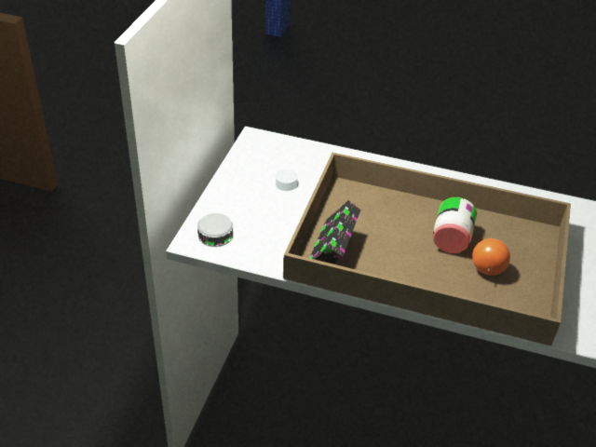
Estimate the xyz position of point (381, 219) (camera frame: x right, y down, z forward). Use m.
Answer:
(0.206, -0.010, 1.968)

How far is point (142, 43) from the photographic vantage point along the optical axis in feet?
5.173

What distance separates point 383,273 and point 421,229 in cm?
18.6

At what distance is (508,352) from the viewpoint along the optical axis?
9.373 ft

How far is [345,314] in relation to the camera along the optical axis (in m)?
2.964

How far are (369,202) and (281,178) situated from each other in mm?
231

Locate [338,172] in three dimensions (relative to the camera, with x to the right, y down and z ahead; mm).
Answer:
(105, -132, 2073)

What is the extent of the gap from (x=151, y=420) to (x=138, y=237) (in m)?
0.884

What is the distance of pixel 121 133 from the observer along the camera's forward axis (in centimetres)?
375.2

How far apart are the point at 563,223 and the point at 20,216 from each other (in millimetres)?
2261

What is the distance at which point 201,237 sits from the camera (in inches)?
73.92

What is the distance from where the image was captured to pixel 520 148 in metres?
3.777

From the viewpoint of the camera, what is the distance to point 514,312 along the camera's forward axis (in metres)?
1.661

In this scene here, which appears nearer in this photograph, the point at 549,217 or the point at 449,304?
the point at 449,304

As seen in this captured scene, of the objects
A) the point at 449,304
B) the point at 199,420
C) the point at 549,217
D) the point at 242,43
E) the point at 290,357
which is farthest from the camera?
the point at 242,43

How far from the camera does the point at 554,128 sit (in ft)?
12.838
